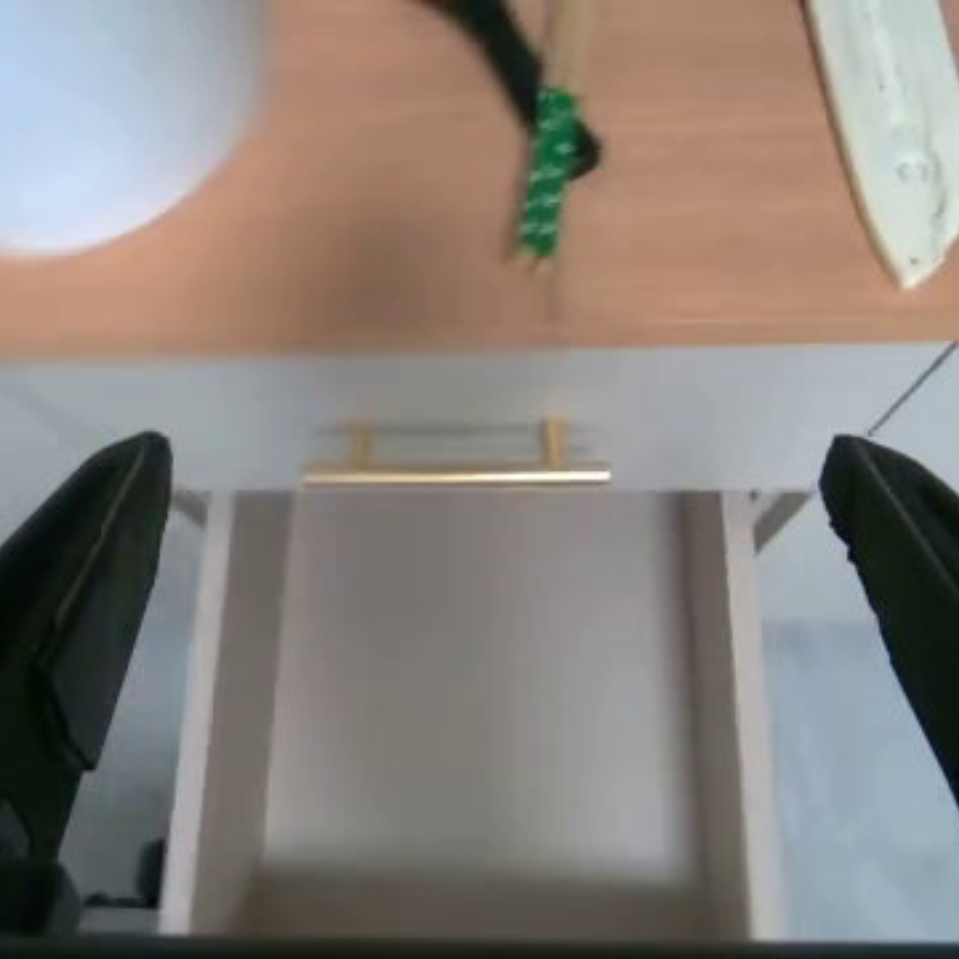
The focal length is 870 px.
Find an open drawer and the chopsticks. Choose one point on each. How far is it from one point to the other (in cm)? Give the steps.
Open drawer: pixel (470, 720), depth ≈ 62.8 cm
Chopsticks: pixel (544, 145), depth ≈ 29.9 cm
Gap across the image ≈ 29.1 cm
Depth gap = 62.8 − 29.9 = 32.9 cm
Straight-line distance = √(gap across the image² + depth gap²) = √(29.1² + 32.9²) = 43.9 cm
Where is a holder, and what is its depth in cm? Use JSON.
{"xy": [43, 107], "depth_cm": 23.9}
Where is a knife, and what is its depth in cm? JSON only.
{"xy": [901, 134], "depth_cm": 29.4}
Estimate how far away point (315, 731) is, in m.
0.638
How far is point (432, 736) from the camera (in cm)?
62.8
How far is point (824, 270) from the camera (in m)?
0.292
